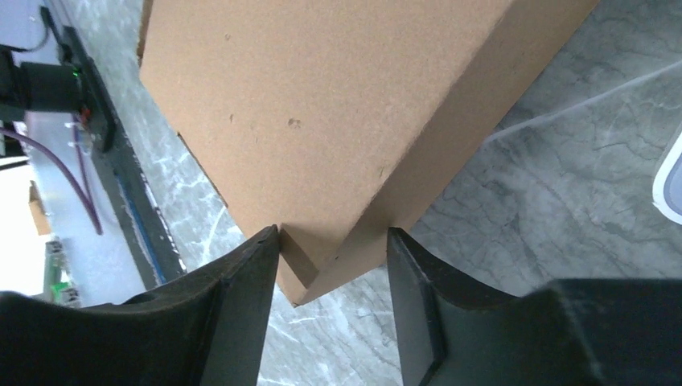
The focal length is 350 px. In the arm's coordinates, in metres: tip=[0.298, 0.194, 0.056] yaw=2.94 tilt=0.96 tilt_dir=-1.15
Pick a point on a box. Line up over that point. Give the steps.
Box: pixel (332, 100)
Going straight down, the gripper lands at: (333, 235)
Gap right in the image ≈ 0.015 m
Gap up in the image ≈ 0.053 m
Image right, in the arm's axes = (cos(yaw), sin(yaw)) = (cos(2.94), sin(2.94)) = (-0.980, 0.200)
Image up, in the arm's axes = (-sin(yaw), cos(yaw)) = (-0.200, -0.980)
Move = gap right · image right + gap up · image up = 0.015 · (-0.980, 0.200) + 0.053 · (-0.200, -0.980) = (-0.025, -0.049) m
New position = tip + move = (0.298, 0.194) + (-0.025, -0.049) = (0.273, 0.145) m
Distance to move = √((-0.025)² + (-0.049)²) = 0.055 m
Lined up to begin with (within 0.02 m)? 0.055 ≥ 0.02, so no
